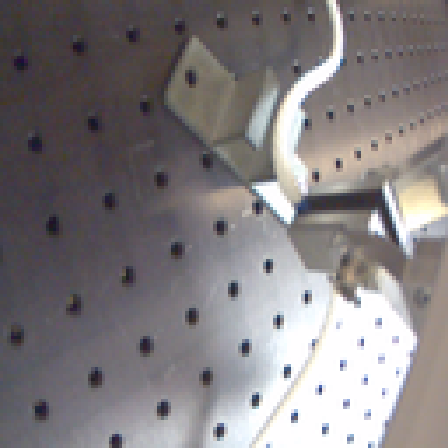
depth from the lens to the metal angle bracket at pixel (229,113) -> 0.166 m.
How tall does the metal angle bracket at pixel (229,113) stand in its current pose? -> 0.029 m.
